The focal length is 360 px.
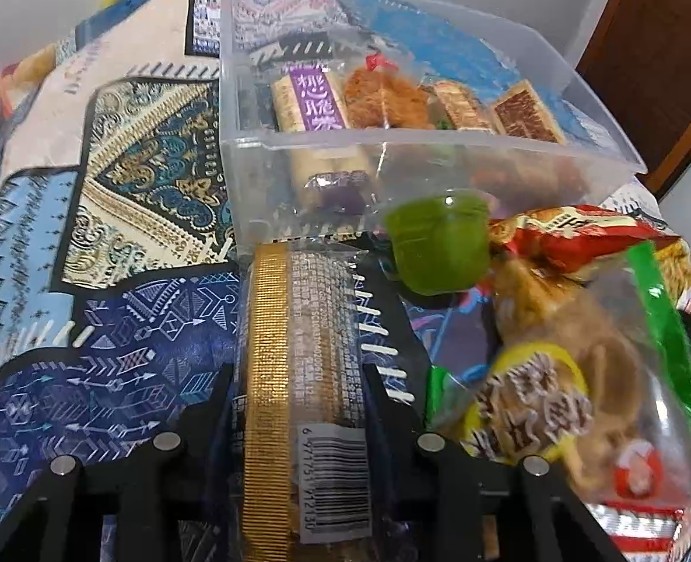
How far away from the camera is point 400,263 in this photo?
157 mm

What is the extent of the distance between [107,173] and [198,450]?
19.9cm

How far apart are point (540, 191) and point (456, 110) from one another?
0.261 ft

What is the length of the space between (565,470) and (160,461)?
0.098 metres

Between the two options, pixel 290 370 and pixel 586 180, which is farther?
pixel 586 180

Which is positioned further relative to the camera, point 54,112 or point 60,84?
point 60,84

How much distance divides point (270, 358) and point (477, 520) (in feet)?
0.220

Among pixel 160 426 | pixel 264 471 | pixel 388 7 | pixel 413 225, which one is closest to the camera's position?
pixel 264 471

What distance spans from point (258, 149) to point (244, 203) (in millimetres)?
31

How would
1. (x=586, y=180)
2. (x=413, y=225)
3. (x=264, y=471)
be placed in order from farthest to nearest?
(x=586, y=180)
(x=413, y=225)
(x=264, y=471)

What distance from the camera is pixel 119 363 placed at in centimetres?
12.8

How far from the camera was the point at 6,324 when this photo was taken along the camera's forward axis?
0.410 ft

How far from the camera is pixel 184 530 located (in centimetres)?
9.4

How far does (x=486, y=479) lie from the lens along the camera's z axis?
0.068 meters

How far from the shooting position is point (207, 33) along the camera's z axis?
0.251 metres

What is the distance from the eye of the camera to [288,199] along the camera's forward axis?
13.9 centimetres

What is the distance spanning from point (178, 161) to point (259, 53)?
130 millimetres

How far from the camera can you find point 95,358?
126 mm

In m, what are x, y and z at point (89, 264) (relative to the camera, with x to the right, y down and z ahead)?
(-0.132, -0.009, 0.152)

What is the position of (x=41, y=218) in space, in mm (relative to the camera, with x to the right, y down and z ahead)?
(-179, -38, 154)

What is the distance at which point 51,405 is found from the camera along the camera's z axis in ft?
0.347

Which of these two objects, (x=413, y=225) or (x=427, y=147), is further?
(x=413, y=225)

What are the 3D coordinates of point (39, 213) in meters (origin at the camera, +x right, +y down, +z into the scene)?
(-0.183, -0.042, 0.155)
